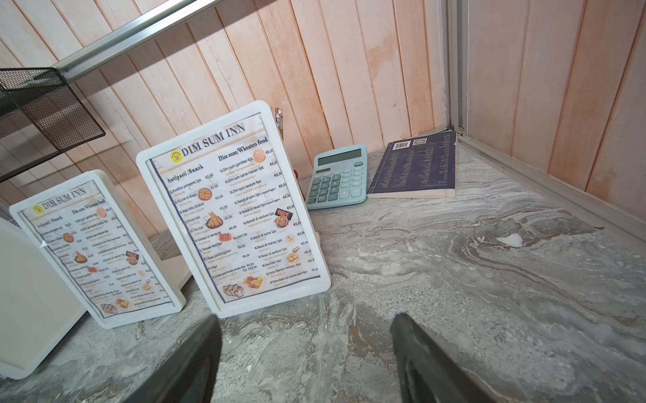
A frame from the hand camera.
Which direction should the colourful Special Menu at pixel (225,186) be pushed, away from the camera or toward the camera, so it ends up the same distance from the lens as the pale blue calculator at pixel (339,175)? away from the camera
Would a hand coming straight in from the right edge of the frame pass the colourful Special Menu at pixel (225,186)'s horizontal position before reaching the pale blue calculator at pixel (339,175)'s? no
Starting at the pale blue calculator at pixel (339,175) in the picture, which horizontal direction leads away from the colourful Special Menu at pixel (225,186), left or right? right
